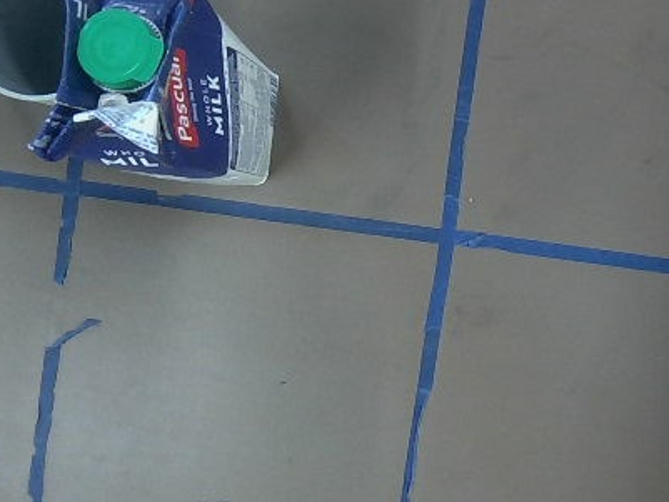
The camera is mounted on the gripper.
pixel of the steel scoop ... not visible
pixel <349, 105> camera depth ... 49.9cm
